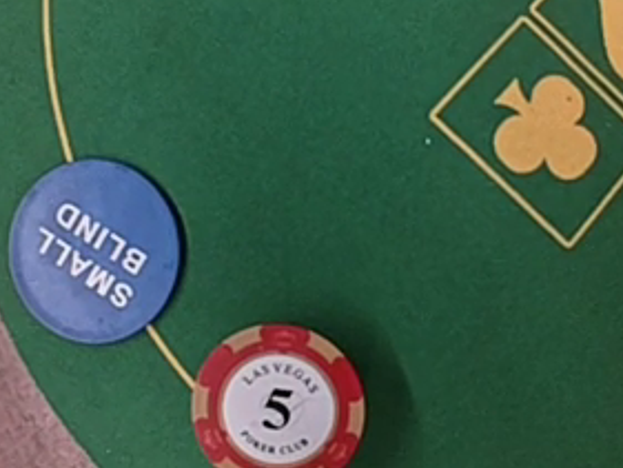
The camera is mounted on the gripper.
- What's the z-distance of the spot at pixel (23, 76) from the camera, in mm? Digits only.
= 202
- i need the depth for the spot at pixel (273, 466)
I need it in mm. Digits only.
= 169
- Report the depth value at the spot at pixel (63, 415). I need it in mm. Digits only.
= 198
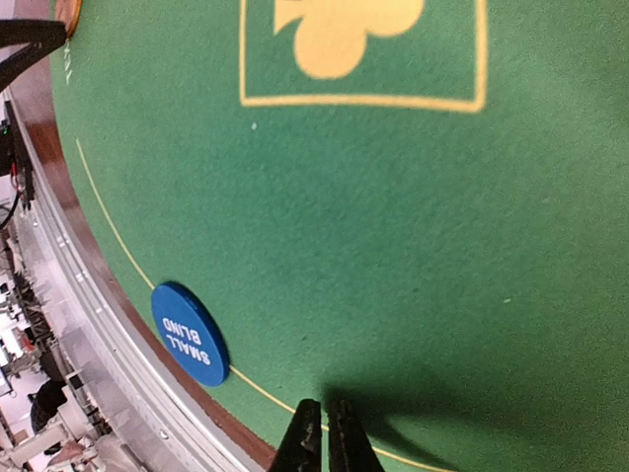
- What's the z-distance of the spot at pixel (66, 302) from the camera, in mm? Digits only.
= 305
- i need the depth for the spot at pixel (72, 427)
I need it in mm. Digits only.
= 630
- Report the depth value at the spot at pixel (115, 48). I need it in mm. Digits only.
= 108
